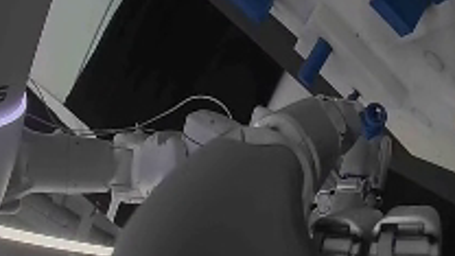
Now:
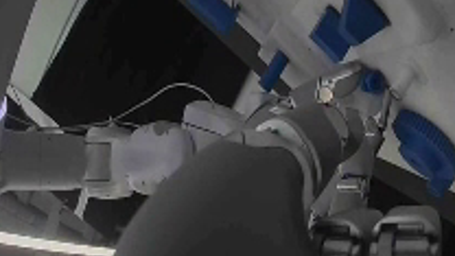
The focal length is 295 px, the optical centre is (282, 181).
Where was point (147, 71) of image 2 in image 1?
[179, 75]
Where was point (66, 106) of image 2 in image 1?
[99, 111]
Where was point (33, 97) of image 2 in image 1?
[66, 102]
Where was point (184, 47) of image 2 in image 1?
[217, 51]
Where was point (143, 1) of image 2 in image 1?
[174, 5]
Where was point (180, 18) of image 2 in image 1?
[212, 22]
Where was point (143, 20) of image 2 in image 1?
[175, 25]
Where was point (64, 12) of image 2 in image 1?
[96, 17]
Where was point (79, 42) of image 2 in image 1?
[111, 47]
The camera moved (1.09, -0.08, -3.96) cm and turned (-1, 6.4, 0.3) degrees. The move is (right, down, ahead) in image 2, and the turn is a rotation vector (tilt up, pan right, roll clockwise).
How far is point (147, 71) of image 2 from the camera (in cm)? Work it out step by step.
Match in image 1: (179, 75)
Lens distortion: too large to triangulate
Depth by eye ≈ 140.9 cm
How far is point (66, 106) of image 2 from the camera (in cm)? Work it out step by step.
Match in image 1: (99, 111)
Lens distortion: too large to triangulate
Depth by eye ≈ 129.5 cm
